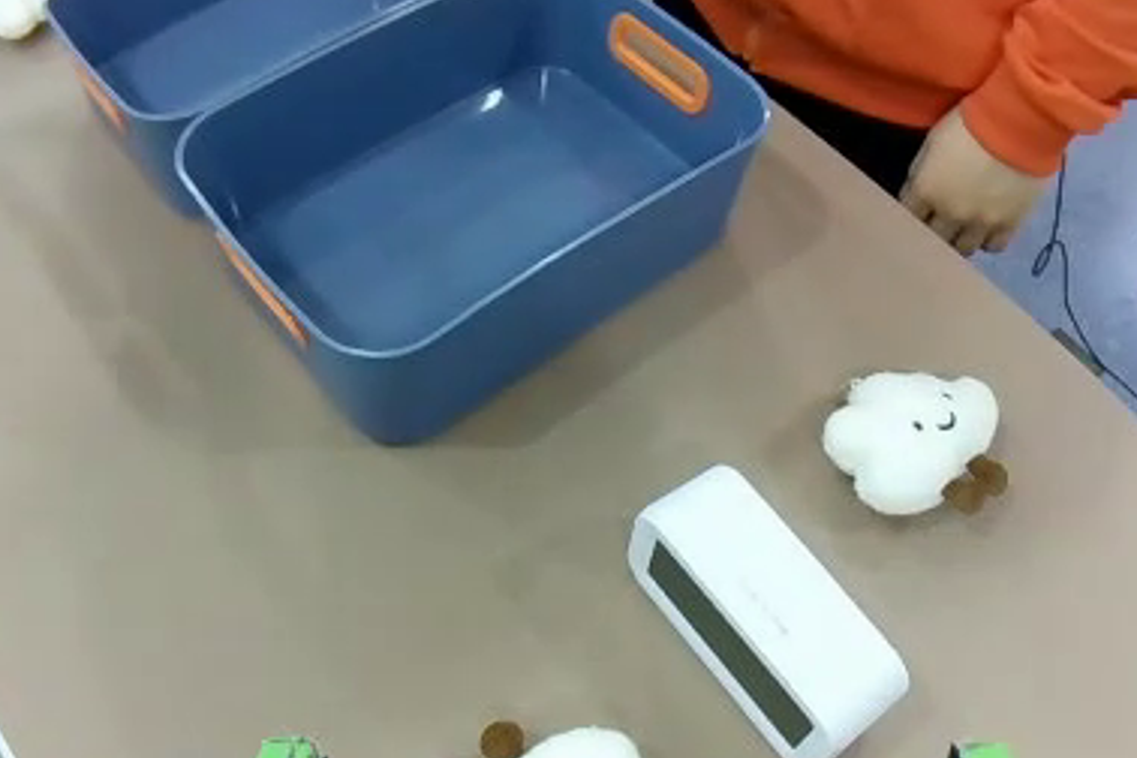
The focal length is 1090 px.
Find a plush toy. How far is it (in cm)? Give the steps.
Pixel: (909, 437)
Opposite edges: (825, 443), (991, 443)
Size in the image = 991 - 825 = 166 px
Actual size ~ 8.7 cm
Distance from the camera = focal length * actual size / size in the image = 1090 * 8.7 / 166 = 57.1 cm
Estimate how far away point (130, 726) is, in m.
0.479
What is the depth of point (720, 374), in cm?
58.9
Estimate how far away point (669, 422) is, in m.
0.573
